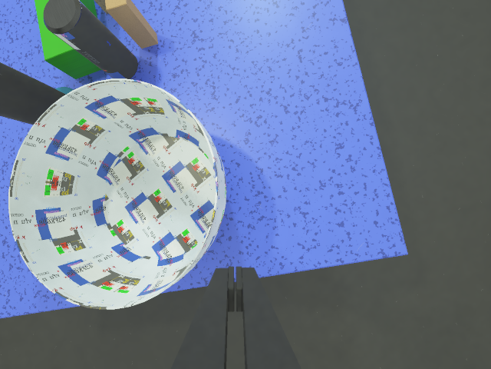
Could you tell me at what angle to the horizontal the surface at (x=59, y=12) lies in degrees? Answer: 0°
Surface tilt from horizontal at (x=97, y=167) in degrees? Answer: 66°
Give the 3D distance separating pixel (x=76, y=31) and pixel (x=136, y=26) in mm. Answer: 99 mm
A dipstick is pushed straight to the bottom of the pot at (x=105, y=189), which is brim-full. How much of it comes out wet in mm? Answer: 126 mm
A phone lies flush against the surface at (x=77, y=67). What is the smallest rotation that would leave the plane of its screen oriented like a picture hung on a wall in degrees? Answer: 0°
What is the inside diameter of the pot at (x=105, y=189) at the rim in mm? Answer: 252 mm
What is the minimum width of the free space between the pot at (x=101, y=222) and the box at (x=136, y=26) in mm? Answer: 128 mm
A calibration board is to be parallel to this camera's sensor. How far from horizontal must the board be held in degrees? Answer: 11°
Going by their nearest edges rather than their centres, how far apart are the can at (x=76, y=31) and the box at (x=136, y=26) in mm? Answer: 16 mm
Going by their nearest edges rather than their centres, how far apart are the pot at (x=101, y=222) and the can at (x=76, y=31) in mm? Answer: 77 mm
